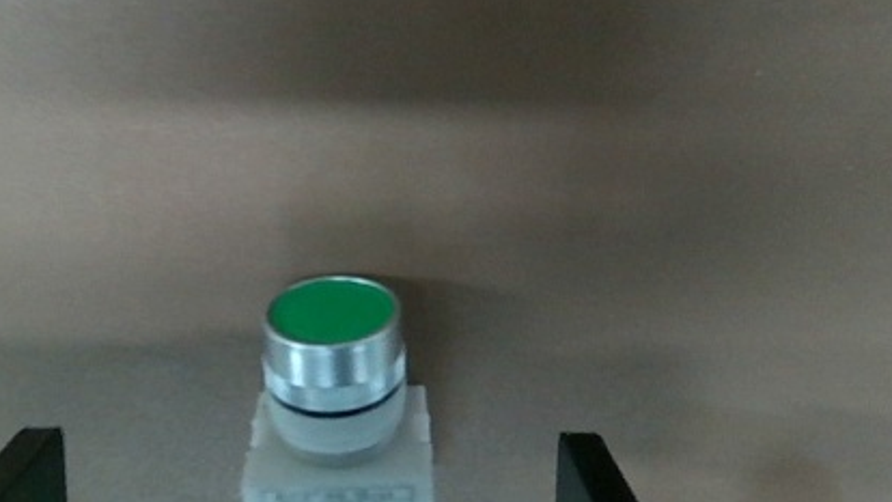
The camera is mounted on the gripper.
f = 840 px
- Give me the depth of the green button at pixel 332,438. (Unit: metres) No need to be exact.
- 0.16 m.
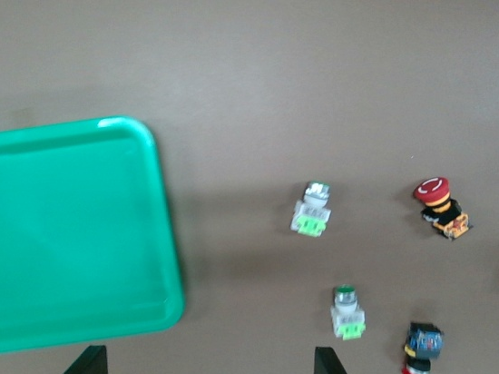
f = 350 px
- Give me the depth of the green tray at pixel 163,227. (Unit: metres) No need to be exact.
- 0.41 m.
